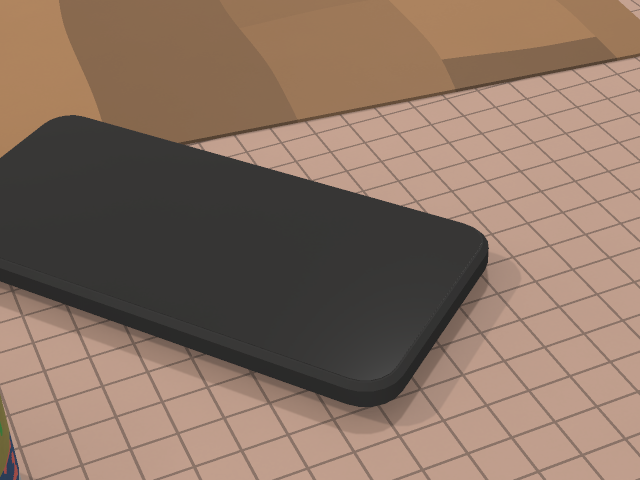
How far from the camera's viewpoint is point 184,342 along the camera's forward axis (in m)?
0.319

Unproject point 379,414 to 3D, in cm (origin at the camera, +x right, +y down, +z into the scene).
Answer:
(1.4, 4.1, 30.3)

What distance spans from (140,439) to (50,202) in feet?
0.296

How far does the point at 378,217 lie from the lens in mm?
349

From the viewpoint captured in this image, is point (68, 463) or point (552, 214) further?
point (552, 214)

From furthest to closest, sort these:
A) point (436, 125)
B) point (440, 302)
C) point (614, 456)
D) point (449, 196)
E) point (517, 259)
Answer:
1. point (436, 125)
2. point (449, 196)
3. point (517, 259)
4. point (440, 302)
5. point (614, 456)

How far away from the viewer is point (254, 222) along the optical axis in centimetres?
34.9

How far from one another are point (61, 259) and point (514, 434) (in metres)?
0.128

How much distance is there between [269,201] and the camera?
357 mm

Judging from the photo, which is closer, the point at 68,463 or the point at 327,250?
the point at 68,463

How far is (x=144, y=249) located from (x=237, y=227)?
26mm

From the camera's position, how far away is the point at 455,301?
0.324m

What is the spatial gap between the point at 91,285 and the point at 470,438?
0.105 metres

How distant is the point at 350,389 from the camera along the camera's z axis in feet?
0.981

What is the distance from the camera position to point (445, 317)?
1.050ft

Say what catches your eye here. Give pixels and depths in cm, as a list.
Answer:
- phone (233, 257): 33.7 cm

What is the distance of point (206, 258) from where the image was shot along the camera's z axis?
337 mm

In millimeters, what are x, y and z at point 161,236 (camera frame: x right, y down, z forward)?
(-43, -1, 346)
